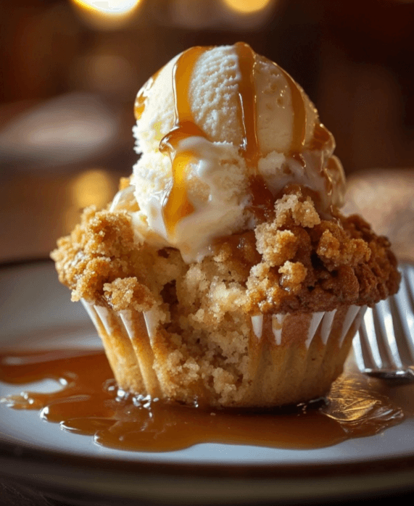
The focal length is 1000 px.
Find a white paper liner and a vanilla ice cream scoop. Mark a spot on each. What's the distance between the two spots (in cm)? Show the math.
White paper liner: pixel (147, 378), depth ≈ 25.9 cm
Vanilla ice cream scoop: pixel (225, 147), depth ≈ 24.5 cm
Offset in the image plane ≈ 6.2 cm
Depth offset = 25.9 − 24.5 = 1.4 cm
Straight-line distance = √(offset in the image plane² + depth offset²) = √(6.2² + 1.4²) = 6.4 cm
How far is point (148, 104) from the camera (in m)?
0.26
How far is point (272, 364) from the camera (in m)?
0.25
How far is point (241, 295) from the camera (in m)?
0.24
